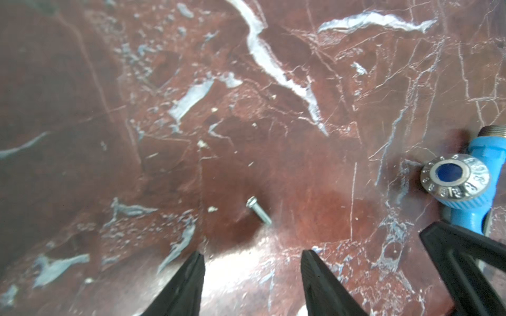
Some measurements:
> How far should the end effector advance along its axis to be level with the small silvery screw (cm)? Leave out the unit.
3.0
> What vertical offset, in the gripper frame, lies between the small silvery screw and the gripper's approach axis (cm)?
up by 1.0
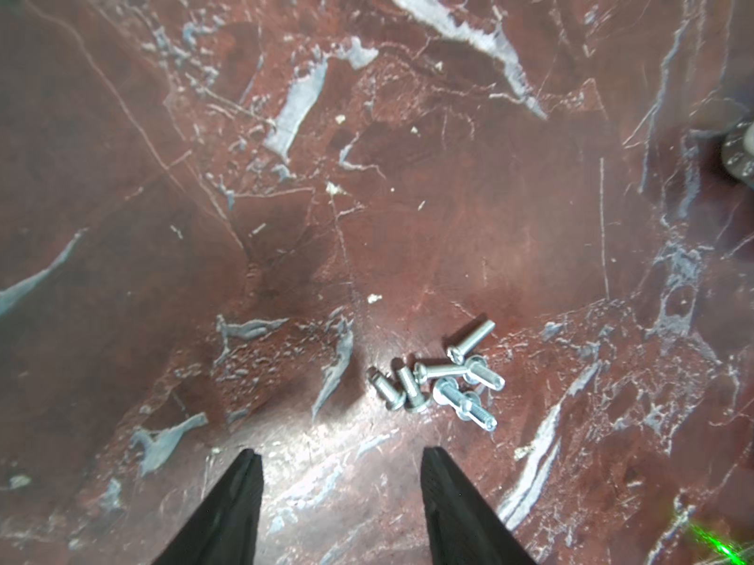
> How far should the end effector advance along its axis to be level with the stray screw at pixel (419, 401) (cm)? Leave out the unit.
2.7
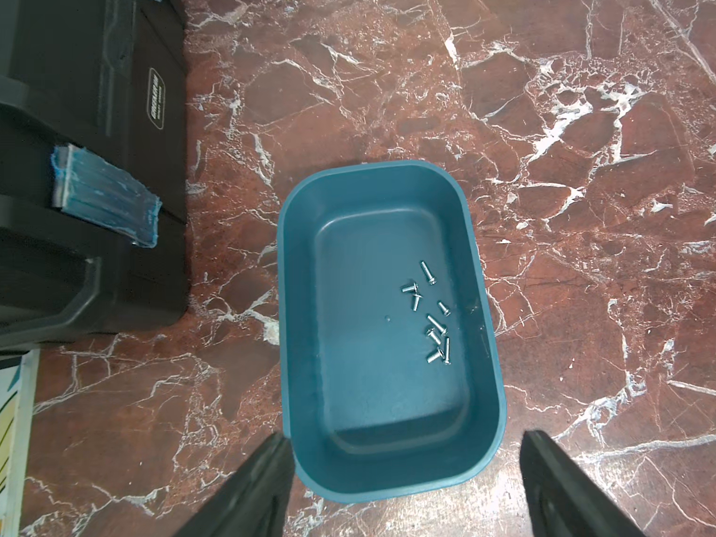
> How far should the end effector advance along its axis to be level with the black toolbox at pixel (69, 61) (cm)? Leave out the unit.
19.7
